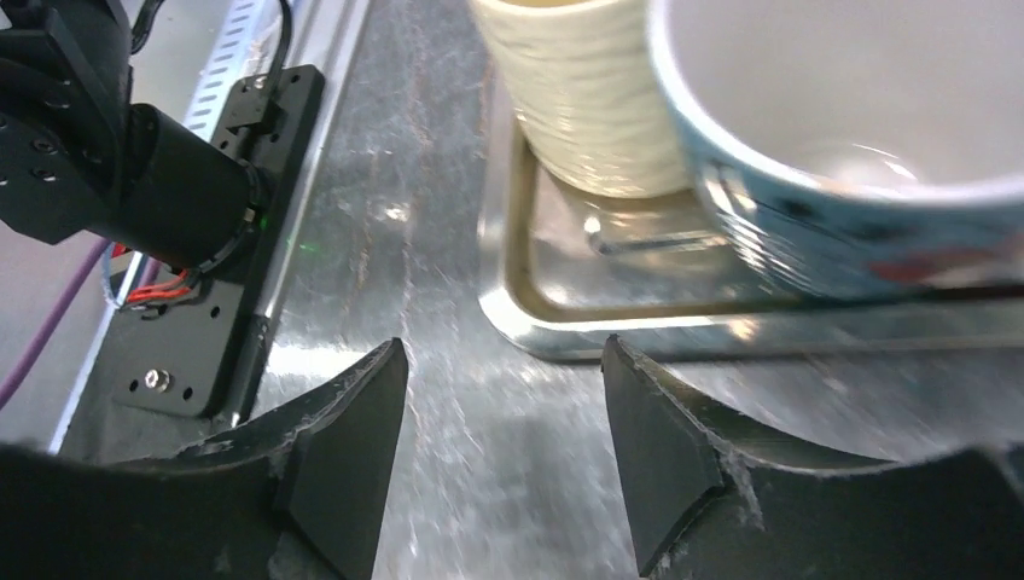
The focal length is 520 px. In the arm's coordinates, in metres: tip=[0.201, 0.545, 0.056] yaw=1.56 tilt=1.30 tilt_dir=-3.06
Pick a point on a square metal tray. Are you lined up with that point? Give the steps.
Square metal tray: pixel (603, 266)
Where the gripper would land if lowered vertically: (546, 383)
Error right in the picture ≈ 0.024 m
Error up in the picture ≈ 0.042 m
Picture right, in the arm's axes = (cos(yaw), sin(yaw)) = (cos(1.56), sin(1.56)) = (0.011, 1.000)
Picture up, in the arm's axes = (-sin(yaw), cos(yaw)) = (-1.000, 0.011)
Move = error right · picture right + error up · picture up = 0.024 · (0.011, 1.000) + 0.042 · (-1.000, 0.011) = (-0.042, 0.024) m
Target = tip + move = (0.201, 0.545) + (-0.042, 0.024) = (0.159, 0.569) m
Length of the move = √((-0.042)² + 0.024²) = 0.048 m
Lined up (within 0.02 m)? 0.048 ≥ 0.02, so no
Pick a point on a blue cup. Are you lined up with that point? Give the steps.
Blue cup: pixel (848, 102)
Where the gripper would land if lowered vertically: (546, 383)
Error right in the picture ≈ 0.108 m
Error up in the picture ≈ 0.075 m
Picture right, in the arm's axes = (cos(yaw), sin(yaw)) = (cos(1.56), sin(1.56)) = (0.011, 1.000)
Picture up, in the arm's axes = (-sin(yaw), cos(yaw)) = (-1.000, 0.011)
Move = error right · picture right + error up · picture up = 0.108 · (0.011, 1.000) + 0.075 · (-1.000, 0.011) = (-0.074, 0.109) m
Target = tip + move = (0.201, 0.545) + (-0.074, 0.109) = (0.127, 0.654) m
Length of the move = √((-0.074)² + 0.109²) = 0.132 m
Lined up (within 0.02 m)? 0.132 ≥ 0.02, so no
